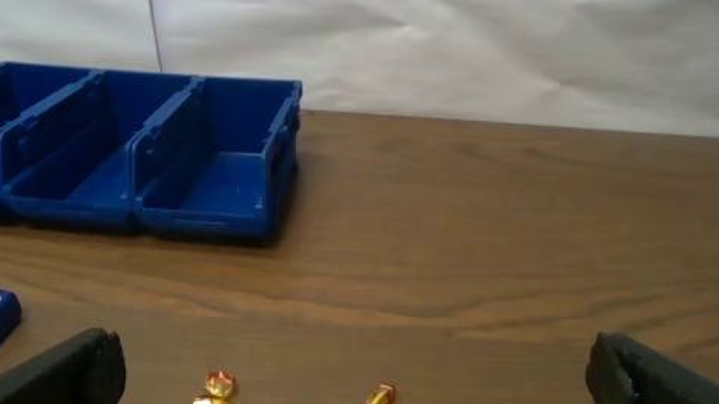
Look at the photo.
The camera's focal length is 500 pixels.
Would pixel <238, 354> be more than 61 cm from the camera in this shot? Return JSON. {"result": false}
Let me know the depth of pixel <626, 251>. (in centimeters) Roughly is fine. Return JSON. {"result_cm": 41}
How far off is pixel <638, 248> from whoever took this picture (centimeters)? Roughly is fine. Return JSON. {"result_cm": 41}
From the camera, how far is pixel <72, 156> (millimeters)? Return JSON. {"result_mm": 433}
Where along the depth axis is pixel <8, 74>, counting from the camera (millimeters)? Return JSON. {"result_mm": 472}
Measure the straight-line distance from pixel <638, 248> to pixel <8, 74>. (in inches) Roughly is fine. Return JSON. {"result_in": 23}
